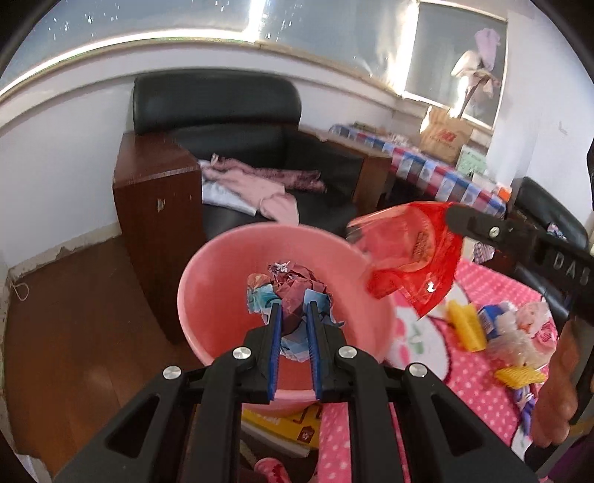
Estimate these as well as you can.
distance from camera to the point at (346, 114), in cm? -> 150.7 centimeters.
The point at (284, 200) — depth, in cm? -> 67.0 centimeters.
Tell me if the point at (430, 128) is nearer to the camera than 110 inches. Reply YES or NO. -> YES.
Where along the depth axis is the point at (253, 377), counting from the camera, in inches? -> 2.8 inches.
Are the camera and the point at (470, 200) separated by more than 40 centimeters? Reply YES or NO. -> YES.
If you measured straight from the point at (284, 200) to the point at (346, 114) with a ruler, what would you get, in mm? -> 1308 millimeters.
